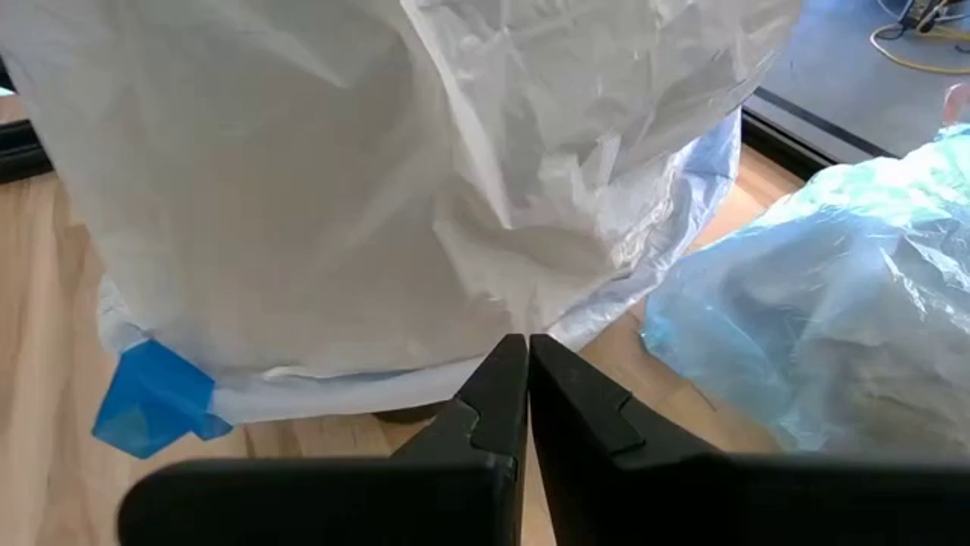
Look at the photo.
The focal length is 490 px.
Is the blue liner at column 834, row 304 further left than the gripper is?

No.

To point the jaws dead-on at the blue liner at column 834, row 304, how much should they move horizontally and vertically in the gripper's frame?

Right: 5.9 inches; down: 1.4 inches.

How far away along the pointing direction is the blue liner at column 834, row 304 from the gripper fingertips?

~4.3 inches.

